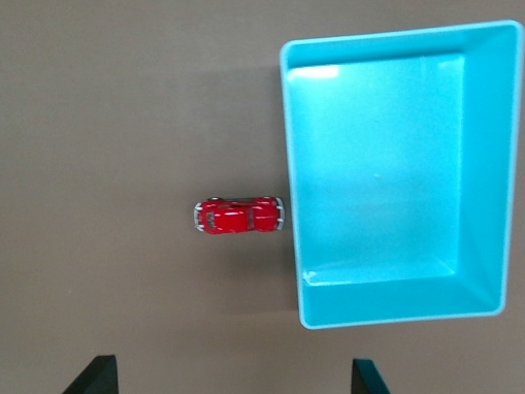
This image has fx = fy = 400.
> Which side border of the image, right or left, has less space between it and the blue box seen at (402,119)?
right
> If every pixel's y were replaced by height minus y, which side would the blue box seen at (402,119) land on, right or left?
right
